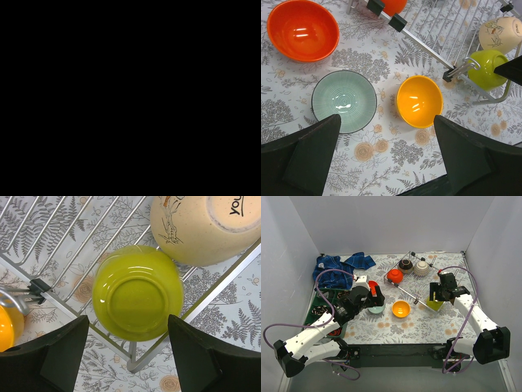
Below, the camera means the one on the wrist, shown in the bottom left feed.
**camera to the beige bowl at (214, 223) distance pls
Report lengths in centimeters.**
12.7 cm

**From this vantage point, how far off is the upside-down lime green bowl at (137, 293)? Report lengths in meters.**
0.155 m

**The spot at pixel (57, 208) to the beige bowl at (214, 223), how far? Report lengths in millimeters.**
196 mm

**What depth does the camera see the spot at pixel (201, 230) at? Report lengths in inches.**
5.3 in

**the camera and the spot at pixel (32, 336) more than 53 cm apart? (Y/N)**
N

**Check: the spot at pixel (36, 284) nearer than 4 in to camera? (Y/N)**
N

